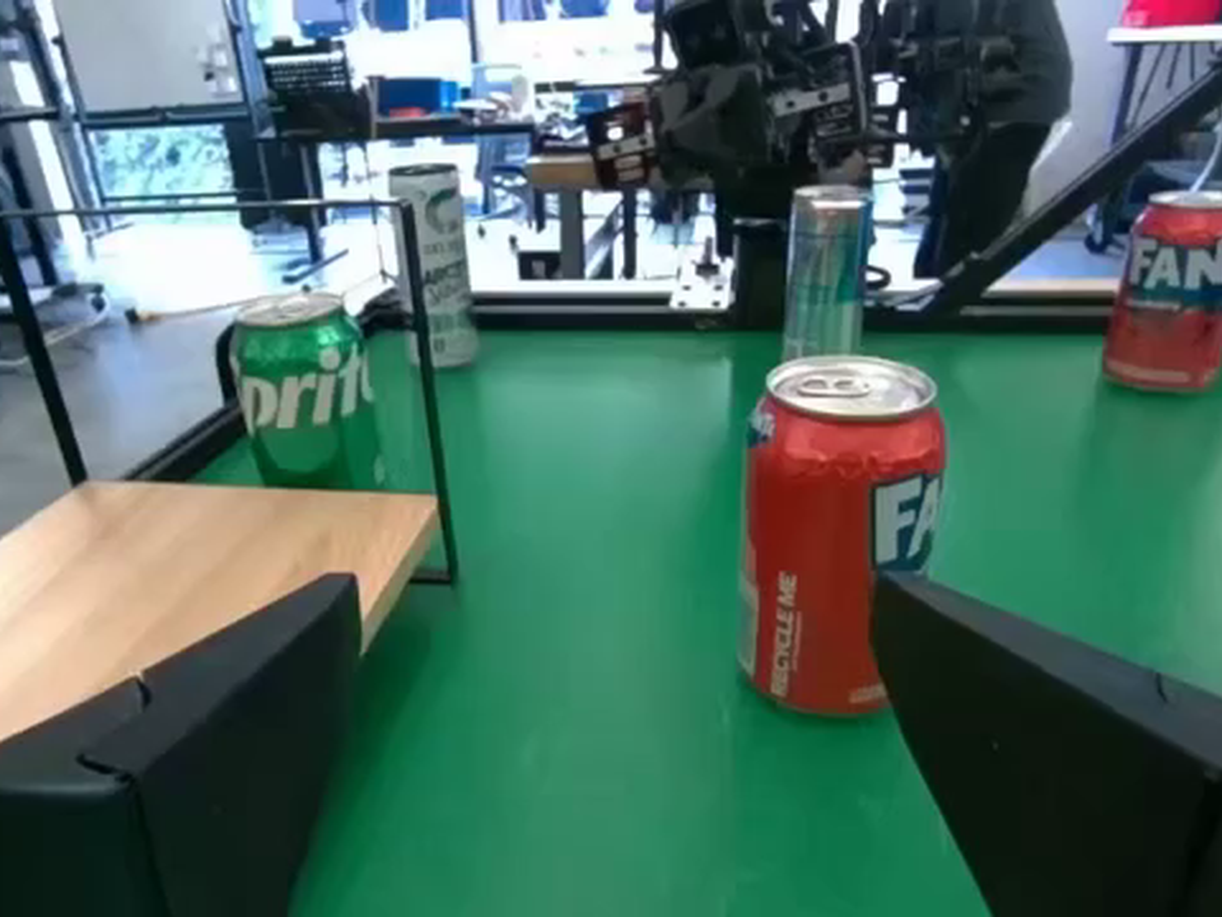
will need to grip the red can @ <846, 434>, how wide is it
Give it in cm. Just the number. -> 6.5
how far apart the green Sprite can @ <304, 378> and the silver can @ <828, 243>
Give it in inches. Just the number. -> 14.4
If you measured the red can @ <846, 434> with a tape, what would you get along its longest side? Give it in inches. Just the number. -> 5.2
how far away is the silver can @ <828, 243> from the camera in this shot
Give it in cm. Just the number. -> 56.3
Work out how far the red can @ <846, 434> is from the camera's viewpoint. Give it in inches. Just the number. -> 10.8
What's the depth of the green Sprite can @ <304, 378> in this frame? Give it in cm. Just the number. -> 41.2
